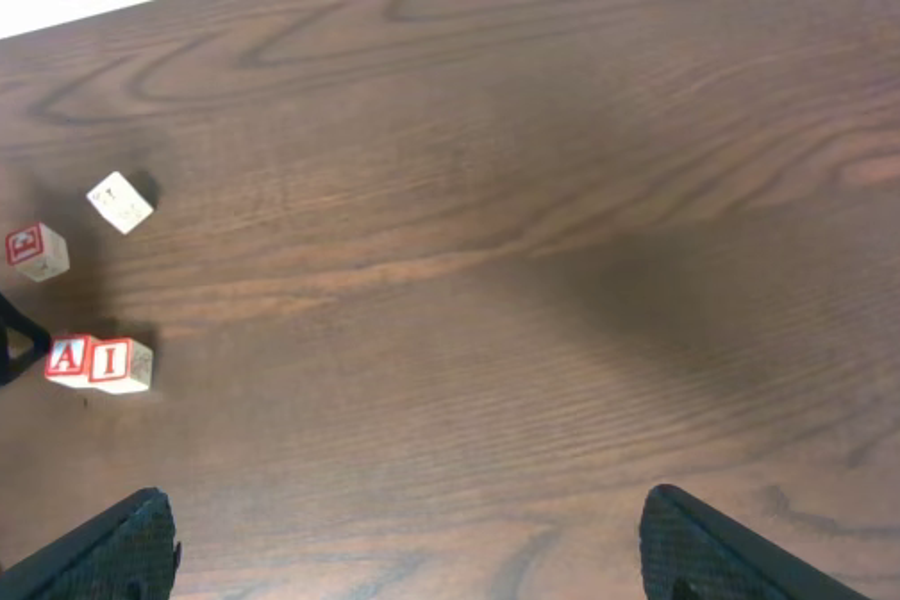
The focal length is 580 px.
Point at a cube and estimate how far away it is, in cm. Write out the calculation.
Position in the image: (122, 356)
Opposite edges: (121, 340), (121, 393)
Size in pixels = 393 - 340 = 53 px
Actual size ≈ 3.8 cm
Depth = focal length * actual size / size in pixels = 580 * 3.8 / 53 = 41.6 cm
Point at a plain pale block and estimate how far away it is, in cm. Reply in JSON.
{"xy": [122, 206], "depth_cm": 44.0}
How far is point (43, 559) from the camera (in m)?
0.07
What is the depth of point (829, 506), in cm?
33.9
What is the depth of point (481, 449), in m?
0.37
